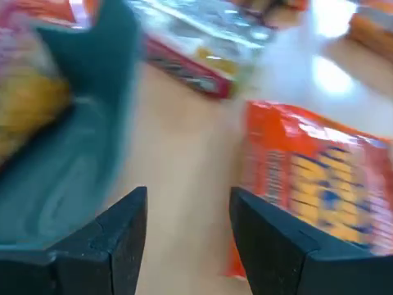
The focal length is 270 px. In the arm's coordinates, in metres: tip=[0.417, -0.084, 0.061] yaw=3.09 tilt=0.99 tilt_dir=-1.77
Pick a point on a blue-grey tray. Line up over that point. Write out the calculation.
Blue-grey tray: pixel (55, 196)
Spot straight below the gripper: (154, 246)
Error right in the picture ~ -0.066 m
Error up in the picture ~ 0.027 m
Picture right, in the arm's axes = (cos(yaw), sin(yaw)) = (cos(3.09), sin(3.09)) = (-0.999, 0.052)
Picture up, in the arm's axes = (-sin(yaw), cos(yaw)) = (-0.052, -0.999)
Move = error right * picture right + error up * picture up = -0.066 * (-0.999, 0.052) + 0.027 * (-0.052, -0.999) = (0.065, -0.030) m
New position = tip + move = (0.417, -0.084) + (0.065, -0.030) = (0.482, -0.114) m
Distance to move = sqrt(0.065**2 + (-0.030)**2) = 0.072 m
Lined up already (within 0.02 m)? 0.072 >= 0.02, so no
